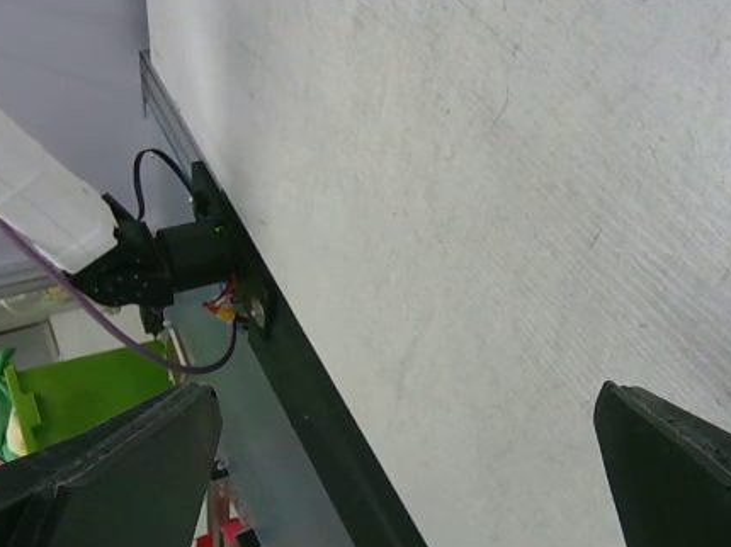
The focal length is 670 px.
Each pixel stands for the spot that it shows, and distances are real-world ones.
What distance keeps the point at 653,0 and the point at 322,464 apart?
48.1 cm

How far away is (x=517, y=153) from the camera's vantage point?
0.270 metres

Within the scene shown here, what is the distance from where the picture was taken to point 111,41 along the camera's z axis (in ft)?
2.572

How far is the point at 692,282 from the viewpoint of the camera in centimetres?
20.9

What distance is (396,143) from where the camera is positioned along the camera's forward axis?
352 millimetres

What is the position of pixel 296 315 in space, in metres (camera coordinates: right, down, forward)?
(-0.056, 0.035, 0.555)

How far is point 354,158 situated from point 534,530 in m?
0.228

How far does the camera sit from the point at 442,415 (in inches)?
14.81

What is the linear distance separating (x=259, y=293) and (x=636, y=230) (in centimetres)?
42.7

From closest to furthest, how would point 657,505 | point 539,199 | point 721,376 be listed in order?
point 657,505 < point 721,376 < point 539,199

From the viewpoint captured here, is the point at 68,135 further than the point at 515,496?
Yes

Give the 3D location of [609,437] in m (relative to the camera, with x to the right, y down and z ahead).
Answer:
(0.052, 0.035, 0.139)

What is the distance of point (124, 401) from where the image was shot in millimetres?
1366

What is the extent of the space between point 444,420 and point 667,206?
0.202 metres

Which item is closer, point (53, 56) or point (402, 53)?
point (402, 53)

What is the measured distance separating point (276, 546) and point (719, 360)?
75.3 cm

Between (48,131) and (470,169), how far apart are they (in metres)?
0.683

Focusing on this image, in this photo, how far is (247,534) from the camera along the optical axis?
0.931 metres

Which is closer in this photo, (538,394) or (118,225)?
(538,394)

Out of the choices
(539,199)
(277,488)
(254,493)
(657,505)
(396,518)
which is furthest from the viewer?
(254,493)

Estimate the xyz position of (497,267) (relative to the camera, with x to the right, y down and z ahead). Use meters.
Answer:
(0.060, -0.003, 0.299)

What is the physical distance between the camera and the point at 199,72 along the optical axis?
0.629 m

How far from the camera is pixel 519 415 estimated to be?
1.017 ft
